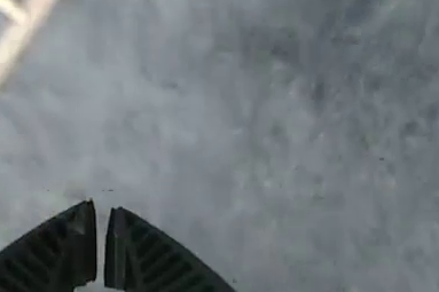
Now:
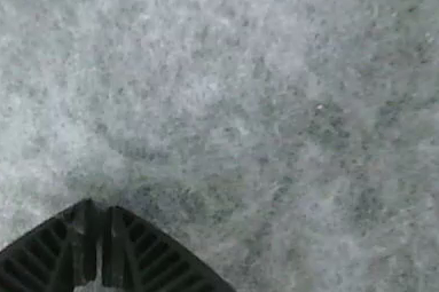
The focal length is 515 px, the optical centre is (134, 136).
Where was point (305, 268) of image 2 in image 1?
[288, 141]
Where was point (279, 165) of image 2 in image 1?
[259, 81]
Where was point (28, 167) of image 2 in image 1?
[109, 110]
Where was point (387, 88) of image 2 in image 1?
[320, 20]
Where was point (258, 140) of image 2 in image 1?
[243, 68]
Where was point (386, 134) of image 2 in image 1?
[325, 48]
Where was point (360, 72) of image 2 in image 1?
[300, 13]
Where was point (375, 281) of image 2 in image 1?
[335, 141]
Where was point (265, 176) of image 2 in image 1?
[252, 89]
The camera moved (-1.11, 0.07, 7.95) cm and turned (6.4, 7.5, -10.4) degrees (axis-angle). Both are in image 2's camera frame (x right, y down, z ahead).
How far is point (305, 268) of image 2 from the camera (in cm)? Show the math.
Match in image 1: (288, 141)
Lens distortion: small
With the camera's turn undone = (288, 141) rotated by (-6.4, -7.5, 10.4) degrees = (210, 219)
Disparity in x = 210 - 305 = -95 px
Pixels from centre = 210 - 134 = 76 px
Depth = (focal length * move right - pixels from centre * move ahead) / disparity = (515 * (-1.11) - 76 * 7.95) / (-95) = (-571.65 - 604.2) / (-95) = -1175.85 / (-95) = 12.4 cm
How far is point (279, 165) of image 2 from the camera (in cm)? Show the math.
Match in image 1: (259, 81)
Lens distortion: small
With the camera's turn undone = (259, 81) rotated by (-6.4, -7.5, 10.4) degrees = (192, 156)
Disparity in x = 192 - 279 = -87 px
Pixels from centre = 192 - 134 = 58 px
Depth = (focal length * move right - pixels from centre * move ahead) / disparity = (515 * (-1.11) - 58 * 7.95) / (-87) = (-571.65 - 461.1) / (-87) = -1032.75 / (-87) = 11.9 cm
